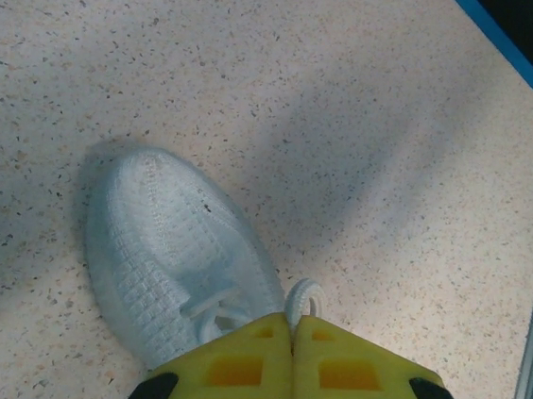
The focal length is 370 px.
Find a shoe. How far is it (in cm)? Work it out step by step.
Position in the image: (183, 274)
Endpoints: (120, 339), (242, 214)
Apparent size = sqrt((242 - 120)^2 + (339 - 214)^2) = 175 px
Actual size ≈ 9.6 cm
Depth = focal length * actual size / apparent size = 370 * 9.6 / 175 = 20.3 cm
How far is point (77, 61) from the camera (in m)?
0.230
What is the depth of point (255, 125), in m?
0.278
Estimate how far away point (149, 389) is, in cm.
6.0
